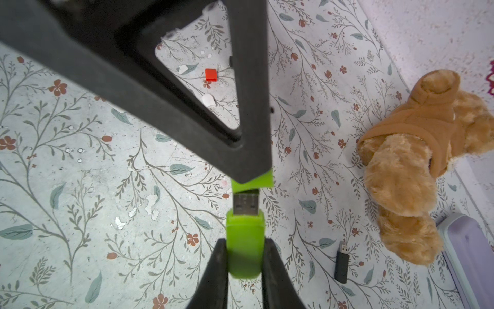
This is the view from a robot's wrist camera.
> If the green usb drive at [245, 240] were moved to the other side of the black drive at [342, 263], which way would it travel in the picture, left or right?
right
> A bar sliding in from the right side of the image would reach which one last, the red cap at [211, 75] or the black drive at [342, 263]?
the red cap
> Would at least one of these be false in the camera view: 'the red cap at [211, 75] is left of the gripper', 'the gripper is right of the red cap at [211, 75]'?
no
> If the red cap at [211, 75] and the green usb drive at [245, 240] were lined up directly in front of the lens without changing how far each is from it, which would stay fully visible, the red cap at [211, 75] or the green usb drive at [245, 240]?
the green usb drive
